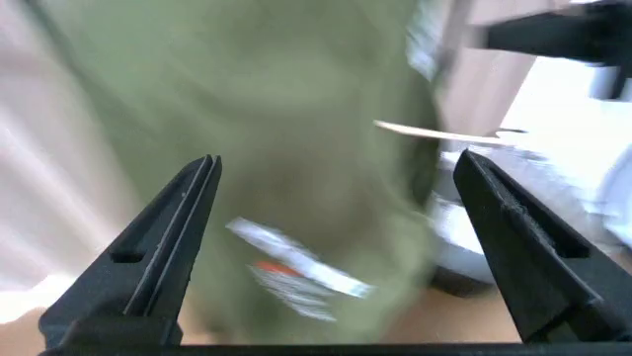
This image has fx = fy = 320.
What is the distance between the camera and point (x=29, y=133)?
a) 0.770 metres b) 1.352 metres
a)

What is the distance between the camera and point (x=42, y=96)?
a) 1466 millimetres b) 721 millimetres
b)

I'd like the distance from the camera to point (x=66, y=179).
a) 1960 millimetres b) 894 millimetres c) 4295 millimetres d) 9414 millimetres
b)

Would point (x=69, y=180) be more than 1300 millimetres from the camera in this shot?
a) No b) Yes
a)

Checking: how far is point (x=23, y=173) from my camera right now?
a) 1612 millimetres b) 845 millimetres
b)

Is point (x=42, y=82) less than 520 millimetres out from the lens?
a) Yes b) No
b)

